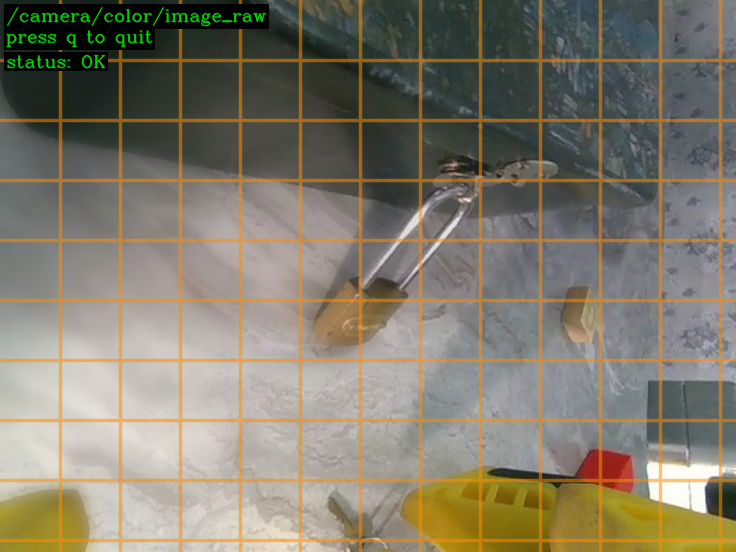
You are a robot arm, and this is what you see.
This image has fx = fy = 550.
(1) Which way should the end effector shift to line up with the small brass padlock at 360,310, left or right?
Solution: Right
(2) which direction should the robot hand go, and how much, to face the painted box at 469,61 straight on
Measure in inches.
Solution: Right 1.4 inches and up 2.7 inches
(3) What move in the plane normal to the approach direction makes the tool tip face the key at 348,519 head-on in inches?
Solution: Right 0.7 inches and down 4.0 inches
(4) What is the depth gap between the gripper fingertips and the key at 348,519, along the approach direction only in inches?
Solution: 3.7 inches
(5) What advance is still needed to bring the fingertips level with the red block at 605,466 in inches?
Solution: 9.8 inches
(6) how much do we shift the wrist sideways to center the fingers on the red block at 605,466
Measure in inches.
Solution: Right 8.8 inches
